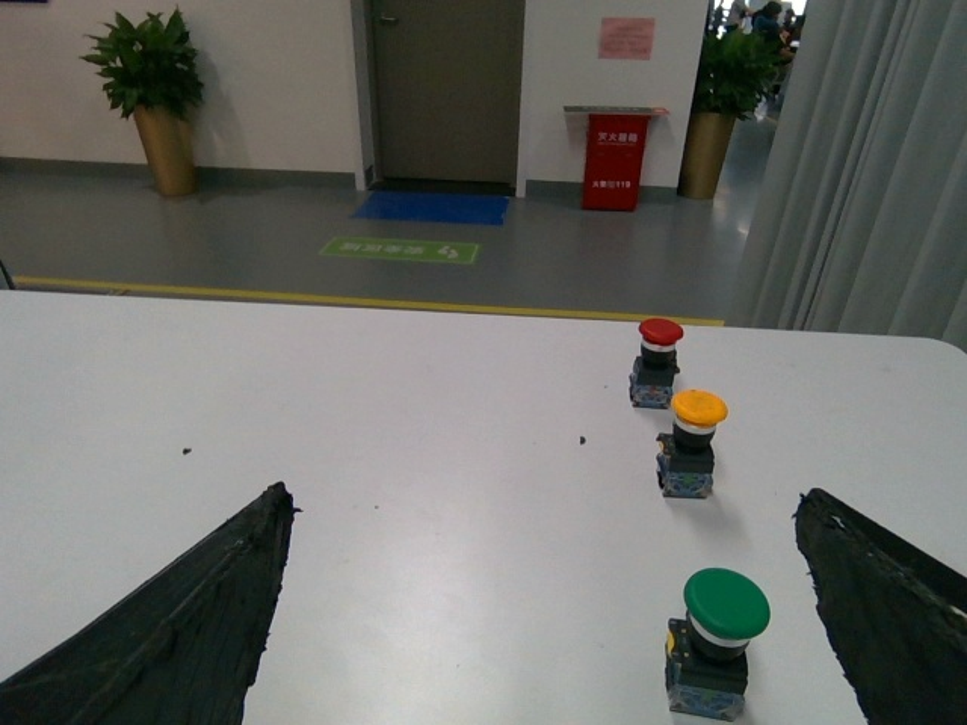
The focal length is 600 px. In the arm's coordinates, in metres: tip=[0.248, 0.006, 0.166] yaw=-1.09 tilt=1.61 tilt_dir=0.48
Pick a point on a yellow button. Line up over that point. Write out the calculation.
Yellow button: at (700, 408)
Going straight down, the gripper lands: below the picture
Offset right in the picture: about 0.132 m
Offset up in the picture: about 0.265 m
Picture right, in the arm's axes = (cos(yaw), sin(yaw)) = (cos(-1.09), sin(-1.09)) = (0.462, -0.887)
Picture up, in the arm's axes = (-sin(yaw), cos(yaw)) = (0.887, 0.462)
Move = offset right * picture right + offset up * picture up = 0.132 * (0.462, -0.887) + 0.265 * (0.887, 0.462) = (0.296, 0.005) m
New position = tip + move = (0.248, 0.006) + (0.296, 0.005) = (0.544, 0.011) m
Length of the move = sqrt(0.296^2 + 0.005^2) = 0.296 m
Lined up to begin with (within 0.02 m)? 0.296 >= 0.02, so no
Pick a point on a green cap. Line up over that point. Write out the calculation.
Green cap: at (727, 603)
Going straight down, the gripper lands: below the picture
Offset right in the picture: about 0.097 m
Offset up in the picture: about 0.107 m
Picture right, in the arm's axes = (cos(yaw), sin(yaw)) = (cos(-1.09), sin(-1.09)) = (0.462, -0.887)
Picture up, in the arm's axes = (-sin(yaw), cos(yaw)) = (0.887, 0.462)
Move = offset right * picture right + offset up * picture up = 0.097 * (0.462, -0.887) + 0.107 * (0.887, 0.462) = (0.140, -0.037) m
New position = tip + move = (0.248, 0.006) + (0.140, -0.037) = (0.388, -0.031) m
Length of the move = sqrt(0.140^2 + (-0.037)^2) = 0.145 m
Lined up to begin with (within 0.02 m)? 0.145 >= 0.02, so no
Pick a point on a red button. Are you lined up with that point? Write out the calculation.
Red button: at (659, 331)
Going straight down, the gripper lands: below the picture
Offset right in the picture: about 0.135 m
Offset up in the picture: about 0.382 m
Picture right, in the arm's axes = (cos(yaw), sin(yaw)) = (cos(-1.09), sin(-1.09)) = (0.462, -0.887)
Picture up, in the arm's axes = (-sin(yaw), cos(yaw)) = (0.887, 0.462)
Move = offset right * picture right + offset up * picture up = 0.135 * (0.462, -0.887) + 0.382 * (0.887, 0.462) = (0.401, 0.057) m
New position = tip + move = (0.248, 0.006) + (0.401, 0.057) = (0.649, 0.063) m
Length of the move = sqrt(0.401^2 + 0.057^2) = 0.405 m
Lined up (within 0.02 m)? 0.405 >= 0.02, so no
